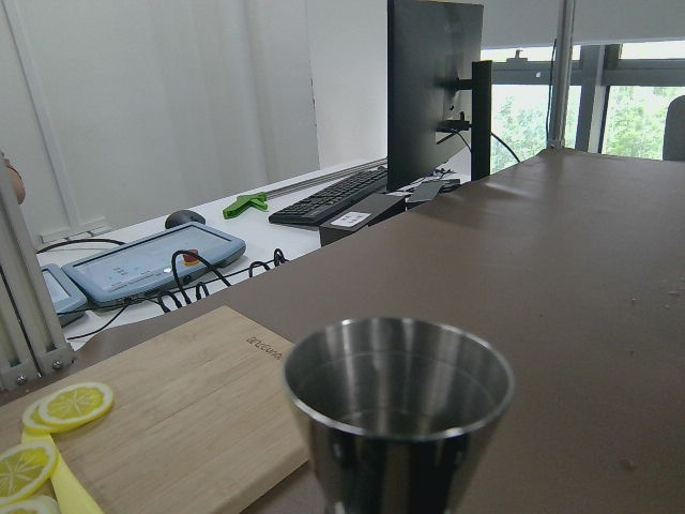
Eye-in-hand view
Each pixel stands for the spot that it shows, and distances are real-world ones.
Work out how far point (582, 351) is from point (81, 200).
2.38 m

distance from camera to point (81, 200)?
2.33 m

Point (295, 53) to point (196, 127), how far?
0.73 m

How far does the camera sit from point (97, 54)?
2.24 m

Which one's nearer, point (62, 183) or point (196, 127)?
Point (62, 183)

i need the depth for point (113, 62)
2.29 m

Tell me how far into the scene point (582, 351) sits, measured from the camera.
0.48 m

